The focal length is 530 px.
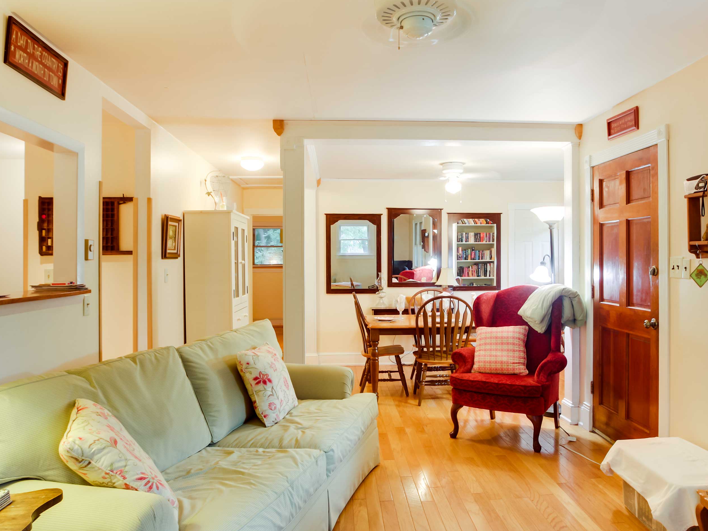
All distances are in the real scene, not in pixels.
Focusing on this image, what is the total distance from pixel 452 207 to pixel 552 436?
363 cm

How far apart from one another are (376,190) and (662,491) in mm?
5057

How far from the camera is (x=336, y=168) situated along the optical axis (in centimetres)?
609

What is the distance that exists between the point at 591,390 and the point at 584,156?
179 cm

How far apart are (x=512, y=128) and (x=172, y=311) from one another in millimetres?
3208

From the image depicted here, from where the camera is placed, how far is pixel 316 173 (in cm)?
613

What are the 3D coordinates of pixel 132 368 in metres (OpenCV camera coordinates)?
(-0.97, 0.46, 2.41)

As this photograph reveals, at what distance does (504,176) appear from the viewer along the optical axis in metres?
6.45

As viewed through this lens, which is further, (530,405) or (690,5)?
(530,405)

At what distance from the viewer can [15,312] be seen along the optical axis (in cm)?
242

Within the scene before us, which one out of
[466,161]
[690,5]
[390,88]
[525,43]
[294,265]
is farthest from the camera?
[466,161]

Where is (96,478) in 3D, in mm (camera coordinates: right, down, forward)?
(-825, 690, 1779)

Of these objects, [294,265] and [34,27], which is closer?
[34,27]

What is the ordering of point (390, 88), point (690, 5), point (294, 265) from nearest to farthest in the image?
point (690, 5) < point (390, 88) < point (294, 265)

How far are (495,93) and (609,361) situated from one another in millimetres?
2030

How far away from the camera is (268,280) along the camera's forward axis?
30.2ft

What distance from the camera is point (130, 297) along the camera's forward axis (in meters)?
4.12

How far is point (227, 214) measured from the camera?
5045 mm

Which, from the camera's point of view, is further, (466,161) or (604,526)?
(466,161)

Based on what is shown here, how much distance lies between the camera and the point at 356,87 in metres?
3.25

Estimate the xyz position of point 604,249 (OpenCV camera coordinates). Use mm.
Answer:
(1831, -120, 3706)

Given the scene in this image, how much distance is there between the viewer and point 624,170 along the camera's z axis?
3456 mm

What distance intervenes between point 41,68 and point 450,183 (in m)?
4.16
